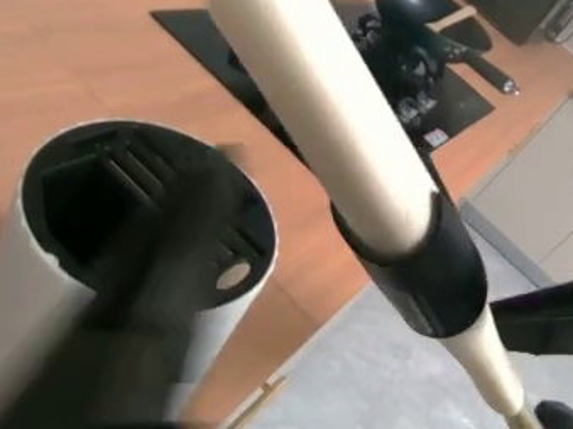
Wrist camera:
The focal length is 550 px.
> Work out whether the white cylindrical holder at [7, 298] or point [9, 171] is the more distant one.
point [9, 171]
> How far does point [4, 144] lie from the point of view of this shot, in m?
roughly 0.566 metres
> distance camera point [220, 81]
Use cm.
roughly 82.1 centimetres
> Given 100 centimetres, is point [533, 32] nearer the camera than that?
no
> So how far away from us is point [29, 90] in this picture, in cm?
roughly 63.3 centimetres
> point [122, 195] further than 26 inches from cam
no
